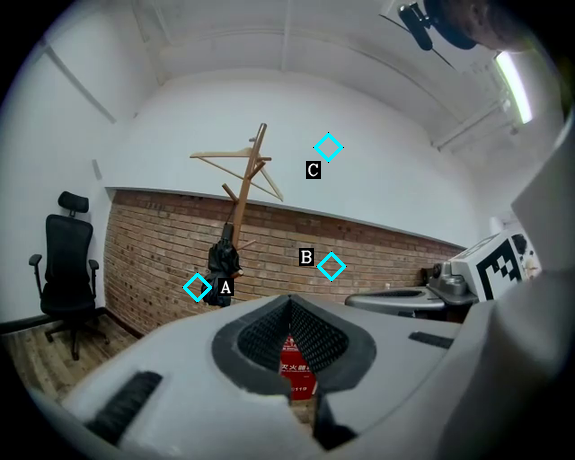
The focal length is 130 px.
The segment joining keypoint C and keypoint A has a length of 138.1 cm.
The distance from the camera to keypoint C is 87.5 cm.
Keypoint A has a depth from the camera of 82.4 cm.
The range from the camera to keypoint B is 94.2 cm.
